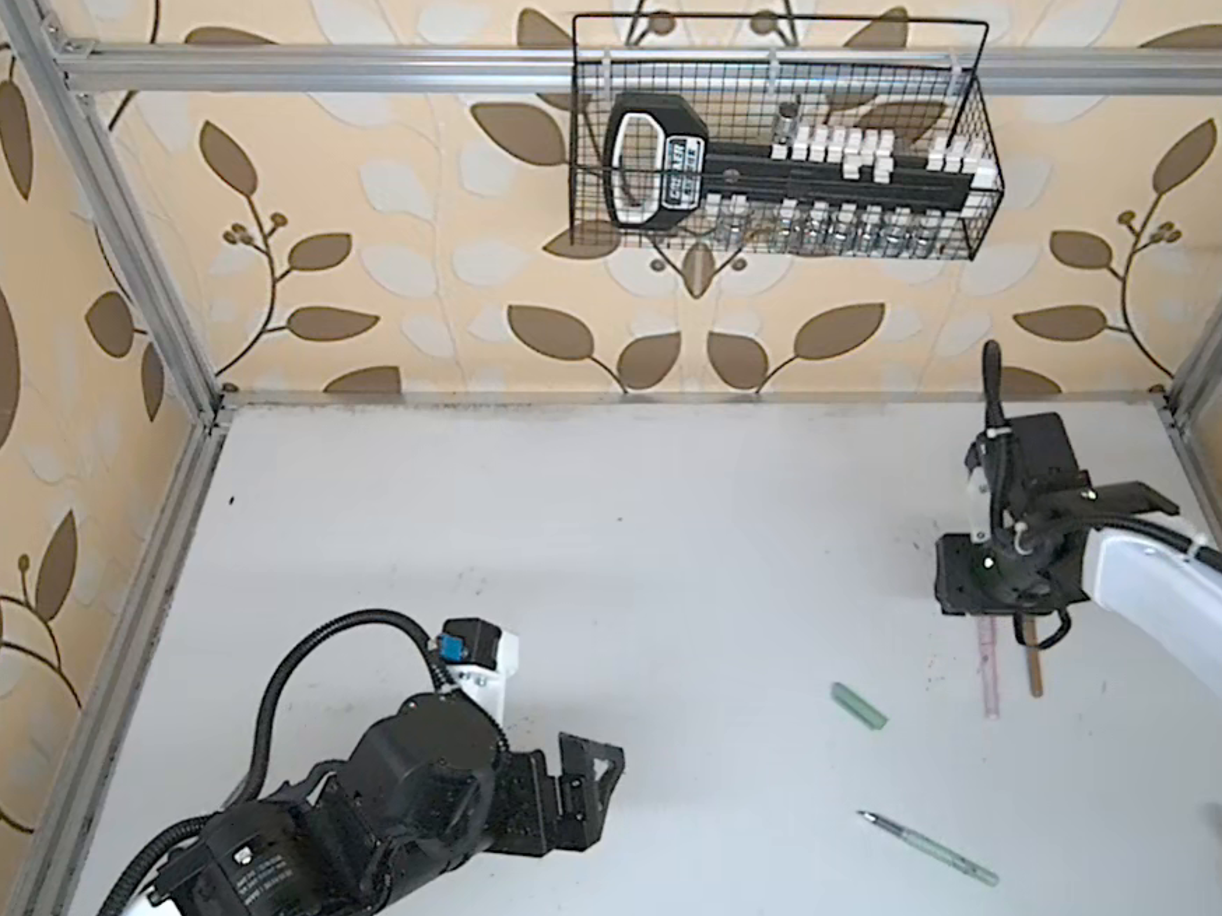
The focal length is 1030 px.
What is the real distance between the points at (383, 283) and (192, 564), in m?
0.367
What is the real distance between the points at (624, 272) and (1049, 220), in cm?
44.5
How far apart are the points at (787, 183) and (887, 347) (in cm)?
37.9
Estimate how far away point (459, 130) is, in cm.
99.1
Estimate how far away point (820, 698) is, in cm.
97.8
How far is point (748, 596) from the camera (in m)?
0.915
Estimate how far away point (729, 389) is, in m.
1.258
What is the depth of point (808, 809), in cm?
91.2
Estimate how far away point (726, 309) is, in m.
1.159
